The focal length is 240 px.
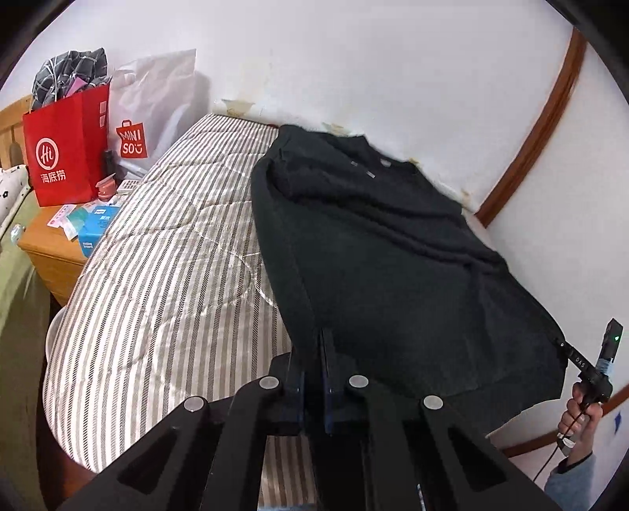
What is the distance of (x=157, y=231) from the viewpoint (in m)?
0.215

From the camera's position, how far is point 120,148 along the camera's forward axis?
1.239 ft

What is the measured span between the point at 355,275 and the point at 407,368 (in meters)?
0.098

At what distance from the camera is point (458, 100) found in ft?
1.311

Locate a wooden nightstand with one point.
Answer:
(51, 252)

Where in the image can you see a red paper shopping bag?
(65, 146)

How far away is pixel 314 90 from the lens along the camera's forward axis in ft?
1.421

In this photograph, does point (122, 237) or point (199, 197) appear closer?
point (122, 237)

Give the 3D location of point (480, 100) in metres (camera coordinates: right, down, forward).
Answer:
(0.438, -0.439, 0.382)

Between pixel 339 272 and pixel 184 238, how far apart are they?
0.158 meters

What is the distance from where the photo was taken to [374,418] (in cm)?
6.0

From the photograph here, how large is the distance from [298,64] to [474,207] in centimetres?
66.5

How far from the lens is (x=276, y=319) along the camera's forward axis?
20.8 centimetres

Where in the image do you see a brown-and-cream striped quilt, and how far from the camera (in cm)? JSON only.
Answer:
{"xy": [165, 275], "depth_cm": 18.9}

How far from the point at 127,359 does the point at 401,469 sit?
0.184 metres

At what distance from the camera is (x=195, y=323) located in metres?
0.177

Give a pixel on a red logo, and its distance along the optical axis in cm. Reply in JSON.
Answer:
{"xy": [132, 140], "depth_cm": 36.7}

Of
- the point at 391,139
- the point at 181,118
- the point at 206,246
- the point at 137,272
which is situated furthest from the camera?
the point at 391,139

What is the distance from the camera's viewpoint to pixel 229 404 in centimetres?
7.0

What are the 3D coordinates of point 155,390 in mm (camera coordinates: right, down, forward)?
(-109, 84, 132)

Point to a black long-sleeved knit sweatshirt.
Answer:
[393,252]
